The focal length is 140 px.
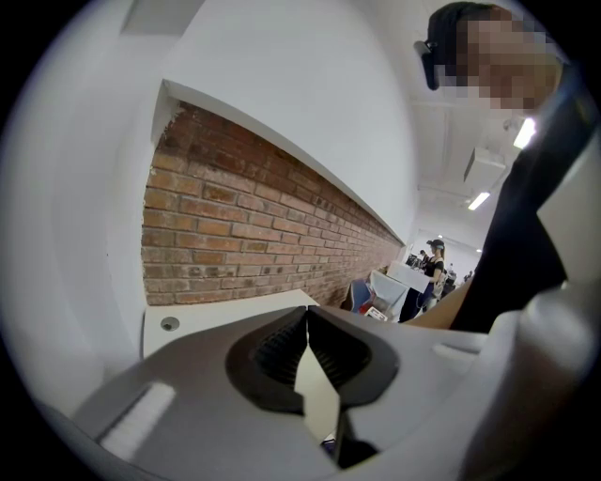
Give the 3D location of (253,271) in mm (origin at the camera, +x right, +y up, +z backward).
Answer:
(-222, -147, -628)

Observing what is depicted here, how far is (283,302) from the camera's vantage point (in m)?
0.722

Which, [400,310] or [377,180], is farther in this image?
[400,310]

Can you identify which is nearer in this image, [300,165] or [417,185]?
[300,165]

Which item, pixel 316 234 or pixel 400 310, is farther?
pixel 400 310

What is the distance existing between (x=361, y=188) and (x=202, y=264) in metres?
0.868

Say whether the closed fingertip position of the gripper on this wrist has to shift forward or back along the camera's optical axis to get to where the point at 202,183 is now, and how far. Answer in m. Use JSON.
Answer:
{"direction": "forward", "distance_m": 0.275}

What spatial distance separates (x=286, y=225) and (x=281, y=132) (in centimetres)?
40.7

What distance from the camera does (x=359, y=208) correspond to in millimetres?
1125

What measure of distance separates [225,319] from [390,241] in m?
2.760

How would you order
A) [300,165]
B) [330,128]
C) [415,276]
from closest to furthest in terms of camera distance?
[330,128] < [300,165] < [415,276]

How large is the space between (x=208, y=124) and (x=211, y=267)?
0.502 m

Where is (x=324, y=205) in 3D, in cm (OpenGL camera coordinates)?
(13.8, 20.8, -81.5)

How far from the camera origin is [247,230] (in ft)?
1.802

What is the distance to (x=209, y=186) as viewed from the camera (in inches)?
15.92

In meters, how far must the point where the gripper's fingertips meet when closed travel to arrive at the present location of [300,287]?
0.847

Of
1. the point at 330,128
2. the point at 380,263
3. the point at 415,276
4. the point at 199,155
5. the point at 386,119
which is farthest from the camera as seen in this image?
the point at 380,263

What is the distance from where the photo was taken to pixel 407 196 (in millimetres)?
1818

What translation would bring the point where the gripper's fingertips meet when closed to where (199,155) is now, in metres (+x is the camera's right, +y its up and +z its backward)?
(-0.325, 0.320, -0.237)

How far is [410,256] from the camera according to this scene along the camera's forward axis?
360.4 cm

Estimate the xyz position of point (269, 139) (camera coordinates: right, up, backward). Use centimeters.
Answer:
(-10.7, 34.0, -41.2)

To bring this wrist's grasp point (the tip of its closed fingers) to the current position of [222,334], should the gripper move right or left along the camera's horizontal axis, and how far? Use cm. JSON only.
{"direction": "left", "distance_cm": 5.0}

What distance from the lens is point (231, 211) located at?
483 millimetres

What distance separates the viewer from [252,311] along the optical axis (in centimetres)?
57.8

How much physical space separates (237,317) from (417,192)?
13.232 ft

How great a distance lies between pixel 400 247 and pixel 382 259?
6.319 ft

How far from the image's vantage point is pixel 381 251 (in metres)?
2.129
